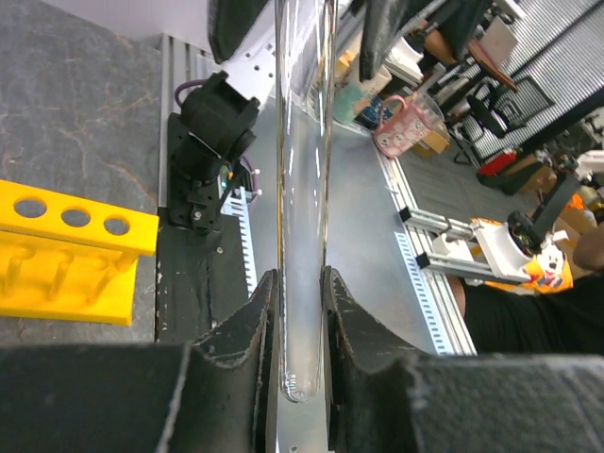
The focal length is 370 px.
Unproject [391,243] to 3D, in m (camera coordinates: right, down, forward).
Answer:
(0.165, 0.030, 0.733)

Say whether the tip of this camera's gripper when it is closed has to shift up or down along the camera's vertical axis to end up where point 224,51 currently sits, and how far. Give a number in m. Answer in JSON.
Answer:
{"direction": "up", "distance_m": 0.090}

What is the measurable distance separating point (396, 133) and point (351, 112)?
0.393 ft

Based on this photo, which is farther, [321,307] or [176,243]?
[176,243]

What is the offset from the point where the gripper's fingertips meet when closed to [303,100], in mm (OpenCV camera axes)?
(0, -61, -26)

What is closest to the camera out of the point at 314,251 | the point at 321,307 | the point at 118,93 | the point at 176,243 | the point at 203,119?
the point at 321,307

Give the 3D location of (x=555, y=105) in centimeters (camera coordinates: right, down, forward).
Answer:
(248.4, -123.1, 367.1)

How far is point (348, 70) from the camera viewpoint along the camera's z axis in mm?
818

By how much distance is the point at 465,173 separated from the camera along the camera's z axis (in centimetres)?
379.7

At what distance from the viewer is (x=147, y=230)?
339 millimetres

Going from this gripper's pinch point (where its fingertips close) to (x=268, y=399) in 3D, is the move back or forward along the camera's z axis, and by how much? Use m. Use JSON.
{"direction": "back", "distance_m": 0.097}

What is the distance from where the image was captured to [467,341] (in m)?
0.709

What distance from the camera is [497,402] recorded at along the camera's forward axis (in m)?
0.031

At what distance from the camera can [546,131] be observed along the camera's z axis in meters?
3.734

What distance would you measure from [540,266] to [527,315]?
155.6cm

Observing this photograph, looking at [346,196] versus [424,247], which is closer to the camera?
[346,196]

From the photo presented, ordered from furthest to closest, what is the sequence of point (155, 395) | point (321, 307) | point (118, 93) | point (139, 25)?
point (139, 25), point (118, 93), point (321, 307), point (155, 395)

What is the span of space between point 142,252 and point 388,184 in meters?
0.633

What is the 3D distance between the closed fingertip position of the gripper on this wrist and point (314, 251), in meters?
0.015

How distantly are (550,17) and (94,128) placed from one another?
4661mm

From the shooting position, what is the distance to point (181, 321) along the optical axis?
407 millimetres

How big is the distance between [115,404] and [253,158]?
24.11 inches

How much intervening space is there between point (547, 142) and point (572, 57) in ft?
2.702

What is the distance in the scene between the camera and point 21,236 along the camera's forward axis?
0.345m

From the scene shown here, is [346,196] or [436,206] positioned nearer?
[346,196]

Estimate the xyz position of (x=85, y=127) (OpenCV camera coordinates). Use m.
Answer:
(-0.282, -0.127, 0.465)

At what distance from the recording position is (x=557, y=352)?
956 mm
